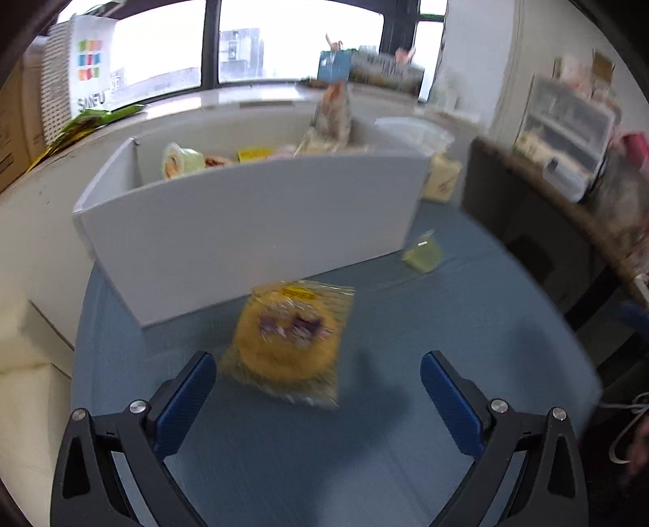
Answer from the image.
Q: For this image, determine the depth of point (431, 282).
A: About 25.0cm.
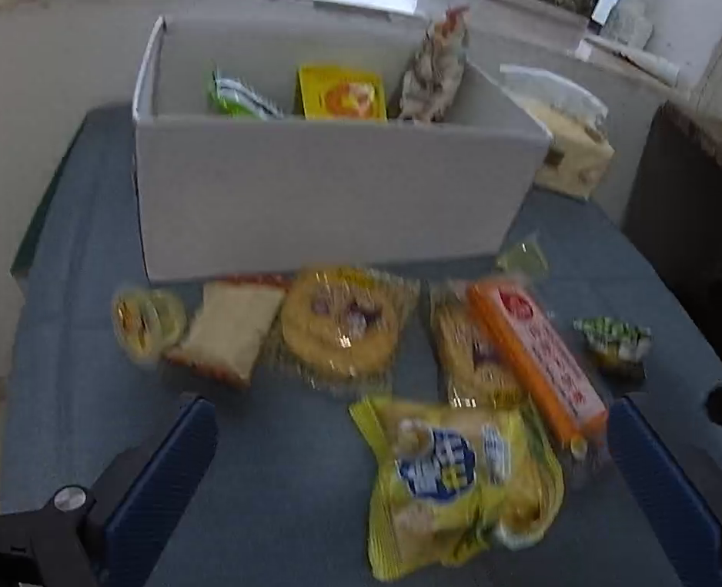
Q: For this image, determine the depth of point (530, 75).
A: About 44.8cm.
